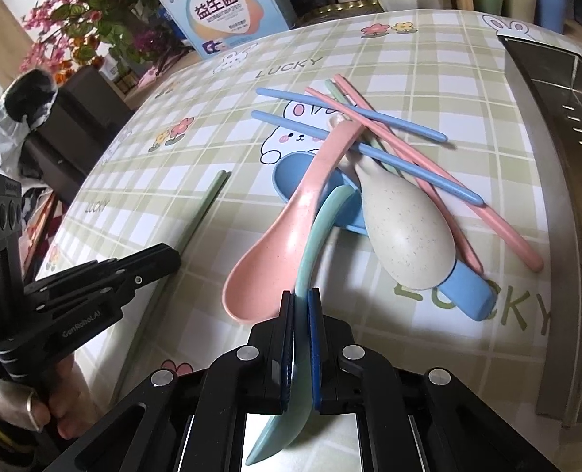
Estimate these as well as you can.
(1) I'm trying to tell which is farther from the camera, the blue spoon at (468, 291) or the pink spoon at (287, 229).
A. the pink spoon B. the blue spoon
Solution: A.
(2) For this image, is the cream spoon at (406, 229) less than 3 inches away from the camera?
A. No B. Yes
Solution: A.
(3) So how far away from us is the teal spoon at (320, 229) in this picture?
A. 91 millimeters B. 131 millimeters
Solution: B.
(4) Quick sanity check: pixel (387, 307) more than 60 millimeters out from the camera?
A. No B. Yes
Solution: B.
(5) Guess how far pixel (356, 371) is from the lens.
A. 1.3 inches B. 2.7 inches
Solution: B.
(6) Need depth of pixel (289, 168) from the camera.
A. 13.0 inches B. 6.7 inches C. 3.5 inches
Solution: B.
